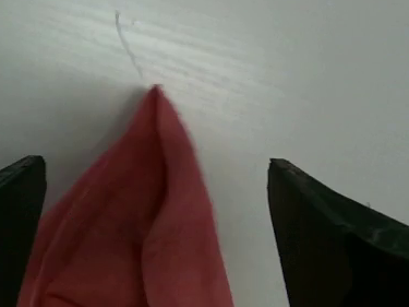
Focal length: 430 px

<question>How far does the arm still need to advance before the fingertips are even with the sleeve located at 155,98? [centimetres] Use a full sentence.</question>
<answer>The sleeve located at 155,98 lies ahead of the gripper tips, along the gripper axis, by 8.6 cm.</answer>
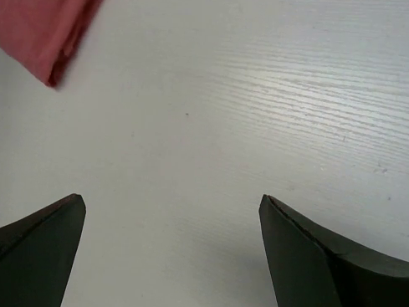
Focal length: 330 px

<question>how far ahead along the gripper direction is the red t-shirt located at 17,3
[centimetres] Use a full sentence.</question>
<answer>In the pointing direction, the distance still to close between the jaws and the red t-shirt located at 17,3 is 33.6 cm.</answer>
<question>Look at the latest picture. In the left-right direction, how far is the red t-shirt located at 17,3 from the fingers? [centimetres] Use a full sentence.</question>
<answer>To line the gripper up with the red t-shirt located at 17,3, it needs to move 20.7 cm left.</answer>
